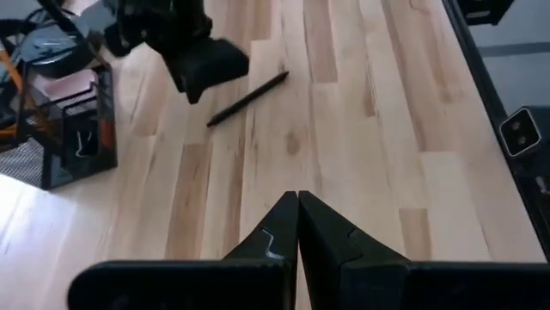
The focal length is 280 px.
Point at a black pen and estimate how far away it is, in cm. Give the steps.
Location: (222, 115)
Edge pixels: (207, 125), (288, 74)
Apparent size = sqrt((288 - 207)**2 + (125 - 74)**2) = 96 px
True size ~ 14.3 cm
Depth = focal length * true size / apparent size = 280 * 14.3 / 96 = 41.7 cm
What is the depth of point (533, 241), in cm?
28.4
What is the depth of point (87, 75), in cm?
42.6
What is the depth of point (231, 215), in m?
0.33
